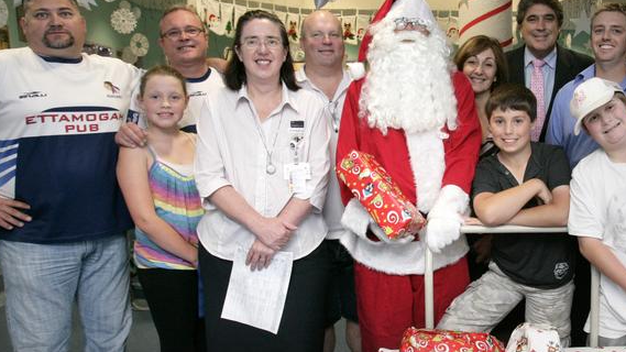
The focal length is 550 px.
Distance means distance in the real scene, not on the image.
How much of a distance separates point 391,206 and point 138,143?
1150mm

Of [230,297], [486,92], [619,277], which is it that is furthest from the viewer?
[486,92]

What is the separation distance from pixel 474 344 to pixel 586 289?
1.10 metres

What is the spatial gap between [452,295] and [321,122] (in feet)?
3.21

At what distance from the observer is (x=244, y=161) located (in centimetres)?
234

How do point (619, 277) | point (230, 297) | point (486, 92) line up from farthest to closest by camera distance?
1. point (486, 92)
2. point (230, 297)
3. point (619, 277)

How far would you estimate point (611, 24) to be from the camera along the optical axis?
2.59 m

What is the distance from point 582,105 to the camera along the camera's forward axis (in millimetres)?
2053

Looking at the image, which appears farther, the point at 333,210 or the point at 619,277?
the point at 333,210

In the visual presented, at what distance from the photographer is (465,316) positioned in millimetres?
2353

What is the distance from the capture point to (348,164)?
7.46ft

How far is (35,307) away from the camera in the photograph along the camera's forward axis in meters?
2.51

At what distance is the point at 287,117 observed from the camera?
7.85 ft

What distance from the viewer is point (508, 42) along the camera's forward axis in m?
4.76

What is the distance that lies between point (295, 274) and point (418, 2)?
1.47 m

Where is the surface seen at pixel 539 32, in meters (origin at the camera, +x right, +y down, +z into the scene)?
(1.29, -0.82, 3.13)

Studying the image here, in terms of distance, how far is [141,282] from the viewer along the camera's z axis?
2.55 m

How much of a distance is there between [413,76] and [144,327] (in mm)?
2915

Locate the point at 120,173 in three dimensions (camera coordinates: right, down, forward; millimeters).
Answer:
(-861, -12, 2506)

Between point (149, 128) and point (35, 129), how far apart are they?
470 millimetres

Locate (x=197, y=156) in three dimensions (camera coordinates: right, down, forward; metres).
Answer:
(-0.49, -0.08, 2.38)

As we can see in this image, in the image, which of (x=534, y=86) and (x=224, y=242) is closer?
(x=224, y=242)

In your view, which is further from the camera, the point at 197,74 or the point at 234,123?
the point at 197,74
